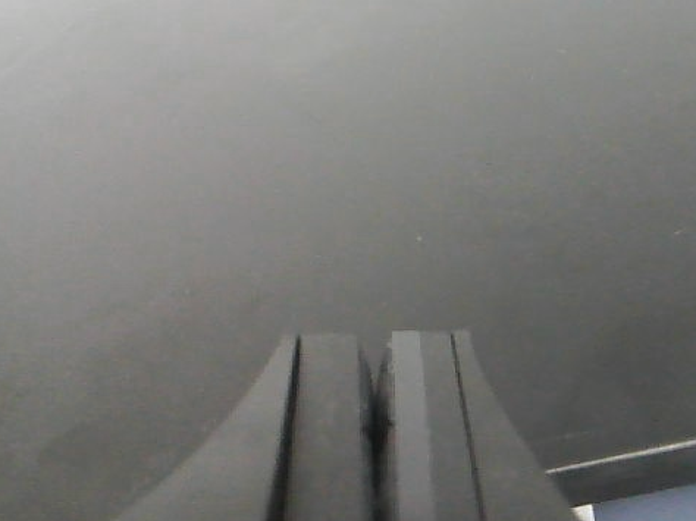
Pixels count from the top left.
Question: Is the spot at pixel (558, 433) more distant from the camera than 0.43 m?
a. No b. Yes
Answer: a.

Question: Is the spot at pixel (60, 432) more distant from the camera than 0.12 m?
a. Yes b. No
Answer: a.

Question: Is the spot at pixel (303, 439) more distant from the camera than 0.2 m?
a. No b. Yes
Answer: a.

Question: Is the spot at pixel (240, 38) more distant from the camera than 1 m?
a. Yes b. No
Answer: b.

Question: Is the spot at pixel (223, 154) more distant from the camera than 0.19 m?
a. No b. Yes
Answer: b.

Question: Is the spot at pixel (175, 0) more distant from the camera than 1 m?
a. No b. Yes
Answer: a.

